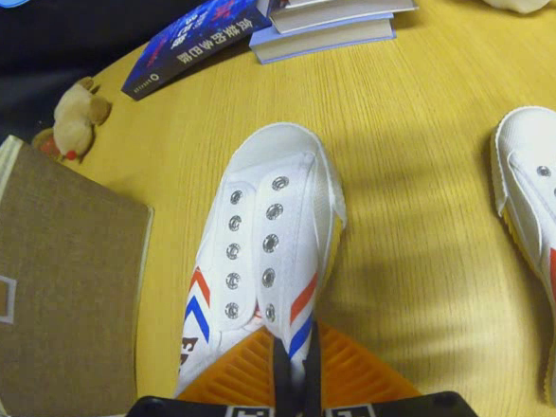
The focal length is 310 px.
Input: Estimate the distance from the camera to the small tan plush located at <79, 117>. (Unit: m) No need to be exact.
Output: Maybe 0.46 m.
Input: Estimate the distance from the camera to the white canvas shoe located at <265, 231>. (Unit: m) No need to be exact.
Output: Maybe 0.15 m.
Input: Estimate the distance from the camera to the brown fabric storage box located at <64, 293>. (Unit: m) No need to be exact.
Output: Maybe 0.20 m.
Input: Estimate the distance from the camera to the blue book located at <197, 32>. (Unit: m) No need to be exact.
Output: Maybe 0.34 m.
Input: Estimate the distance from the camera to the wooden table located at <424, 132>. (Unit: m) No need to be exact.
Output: Maybe 0.22 m.
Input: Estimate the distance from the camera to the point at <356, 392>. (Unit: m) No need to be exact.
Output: Maybe 0.08 m.
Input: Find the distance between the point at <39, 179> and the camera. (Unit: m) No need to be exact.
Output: The camera is 0.20 m from the point at <39, 179>.
